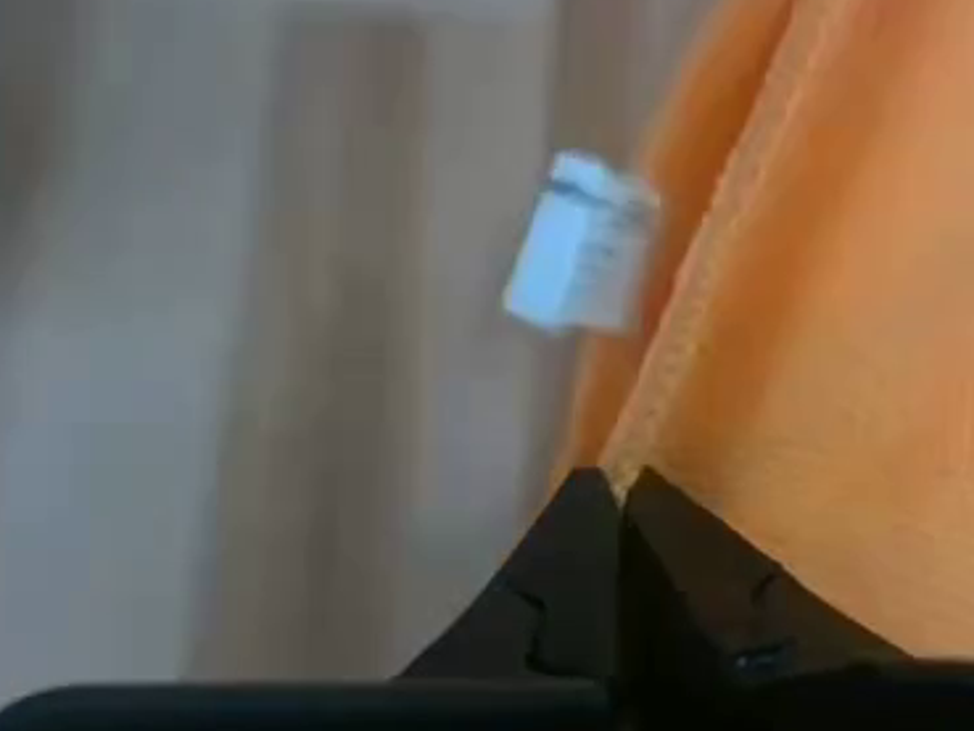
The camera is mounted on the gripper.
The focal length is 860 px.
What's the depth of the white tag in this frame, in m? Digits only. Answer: 0.122
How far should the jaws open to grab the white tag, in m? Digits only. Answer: 0.017
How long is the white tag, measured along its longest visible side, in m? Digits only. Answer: 0.024
